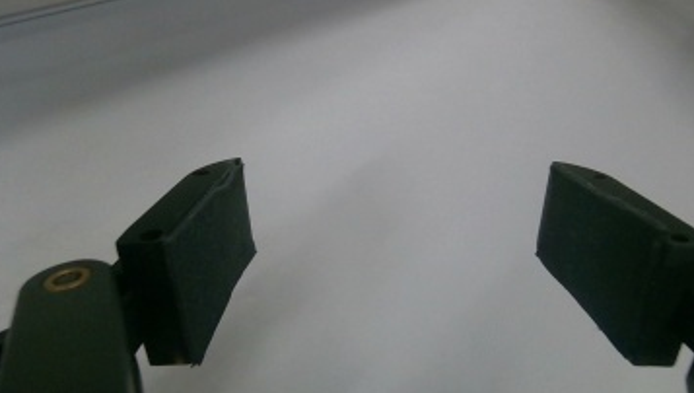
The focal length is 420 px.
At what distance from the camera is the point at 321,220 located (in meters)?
0.16

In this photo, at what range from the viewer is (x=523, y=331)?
0.517 ft

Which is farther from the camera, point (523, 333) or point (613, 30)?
point (613, 30)

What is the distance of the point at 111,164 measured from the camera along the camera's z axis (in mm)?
144

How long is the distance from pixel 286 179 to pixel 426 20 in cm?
13.3

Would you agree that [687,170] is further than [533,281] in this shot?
Yes

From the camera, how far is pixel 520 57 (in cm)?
24.0

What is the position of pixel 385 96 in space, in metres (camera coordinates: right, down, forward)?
(0.018, -0.046, 0.196)

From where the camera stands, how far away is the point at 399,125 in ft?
0.62

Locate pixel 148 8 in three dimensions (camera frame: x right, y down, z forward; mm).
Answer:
(-82, -78, 179)

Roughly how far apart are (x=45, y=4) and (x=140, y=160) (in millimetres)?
71

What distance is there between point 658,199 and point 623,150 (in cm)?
3.2

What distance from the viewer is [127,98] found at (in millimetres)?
157

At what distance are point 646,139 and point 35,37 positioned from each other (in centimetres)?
30.3

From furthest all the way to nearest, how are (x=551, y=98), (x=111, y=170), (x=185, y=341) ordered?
(x=551, y=98), (x=111, y=170), (x=185, y=341)

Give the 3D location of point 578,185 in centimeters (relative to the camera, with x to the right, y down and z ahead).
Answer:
(5.2, -0.2, 9.2)

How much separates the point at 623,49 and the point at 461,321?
24.6cm

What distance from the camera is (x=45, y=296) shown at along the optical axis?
6.3 centimetres

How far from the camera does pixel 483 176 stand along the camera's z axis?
18.9 cm

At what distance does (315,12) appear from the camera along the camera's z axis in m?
0.21

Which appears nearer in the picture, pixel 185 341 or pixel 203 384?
pixel 185 341

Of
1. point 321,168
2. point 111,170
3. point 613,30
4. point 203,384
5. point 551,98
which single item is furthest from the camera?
point 613,30

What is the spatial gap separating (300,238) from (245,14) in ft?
0.36
